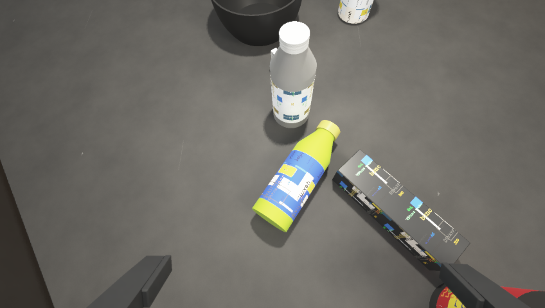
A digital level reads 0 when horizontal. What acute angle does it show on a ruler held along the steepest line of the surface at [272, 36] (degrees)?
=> 71°
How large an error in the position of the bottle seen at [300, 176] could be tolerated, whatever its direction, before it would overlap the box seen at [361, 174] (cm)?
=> 1.3cm
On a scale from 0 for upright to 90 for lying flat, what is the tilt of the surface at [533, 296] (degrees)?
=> 0°
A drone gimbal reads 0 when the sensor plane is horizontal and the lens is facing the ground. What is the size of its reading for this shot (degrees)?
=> 23°
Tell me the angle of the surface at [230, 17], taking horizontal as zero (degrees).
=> 87°
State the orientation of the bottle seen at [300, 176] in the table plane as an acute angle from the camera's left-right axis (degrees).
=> 56°
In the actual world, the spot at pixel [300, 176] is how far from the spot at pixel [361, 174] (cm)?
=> 7.3cm
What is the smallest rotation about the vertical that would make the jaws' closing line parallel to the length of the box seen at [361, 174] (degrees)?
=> 46°
